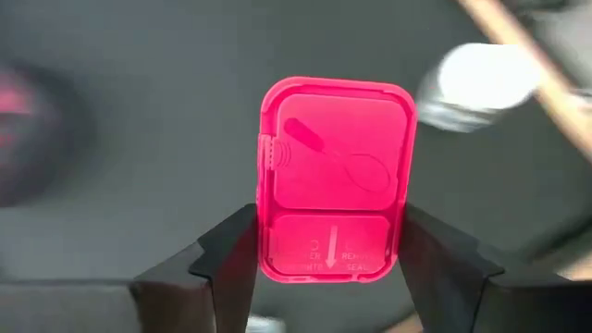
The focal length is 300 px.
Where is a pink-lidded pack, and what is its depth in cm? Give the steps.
Pixel: (339, 123)
Opposite edges: (327, 282), (341, 79)
Apparent size = √((341 - 327)² + (282 - 79)²) = 203 px
Physical size ≈ 6.5 cm
Depth = focal length × physical size / apparent size = 300 × 6.5 / 203 = 9.6 cm
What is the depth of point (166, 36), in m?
0.366
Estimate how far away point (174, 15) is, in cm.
36.4
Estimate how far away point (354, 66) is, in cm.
32.6
